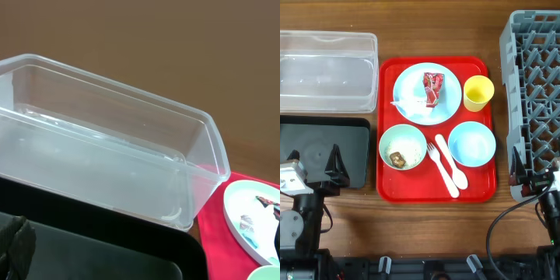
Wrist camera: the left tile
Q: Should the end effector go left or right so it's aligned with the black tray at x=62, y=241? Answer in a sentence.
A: Relative to the gripper, the black tray at x=62, y=241 is on the left.
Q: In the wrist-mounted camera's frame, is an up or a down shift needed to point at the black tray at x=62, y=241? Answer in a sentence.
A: From the wrist cam's viewpoint, getting the tool on the black tray at x=62, y=241 means going down.
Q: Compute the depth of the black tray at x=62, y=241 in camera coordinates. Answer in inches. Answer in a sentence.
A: In camera coordinates, the black tray at x=62, y=241 has a depth of 10.2 inches.
